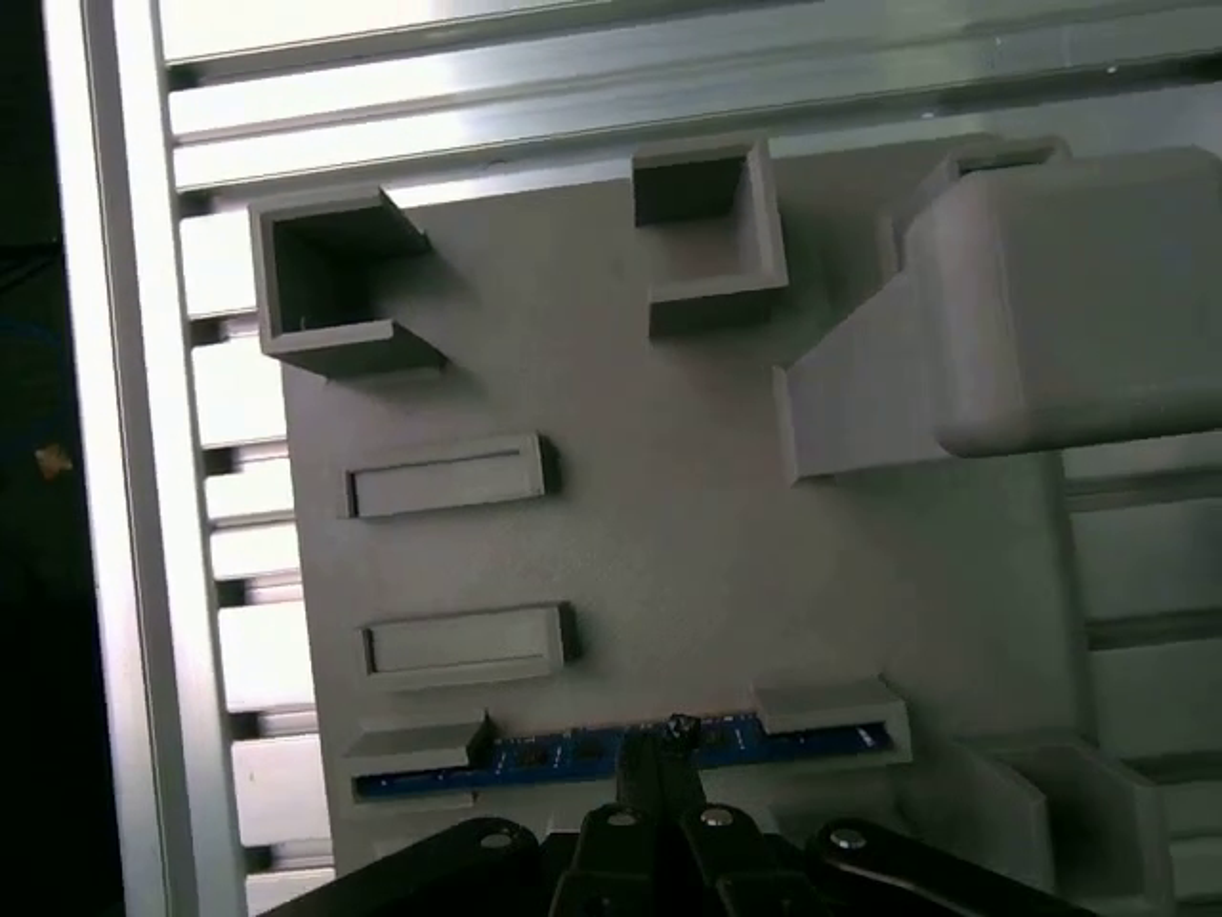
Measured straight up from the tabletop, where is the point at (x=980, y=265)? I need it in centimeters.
14.1

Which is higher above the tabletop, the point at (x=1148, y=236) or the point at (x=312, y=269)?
point at (x=1148, y=236)

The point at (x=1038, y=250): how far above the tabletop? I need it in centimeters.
14.2

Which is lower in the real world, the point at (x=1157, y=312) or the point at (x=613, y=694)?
point at (x=613, y=694)

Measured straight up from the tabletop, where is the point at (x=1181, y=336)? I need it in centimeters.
14.2

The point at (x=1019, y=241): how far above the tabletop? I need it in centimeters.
14.2

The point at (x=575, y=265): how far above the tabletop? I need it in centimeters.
0.0

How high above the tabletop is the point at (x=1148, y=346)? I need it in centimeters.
14.2

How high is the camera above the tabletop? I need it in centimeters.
21.7

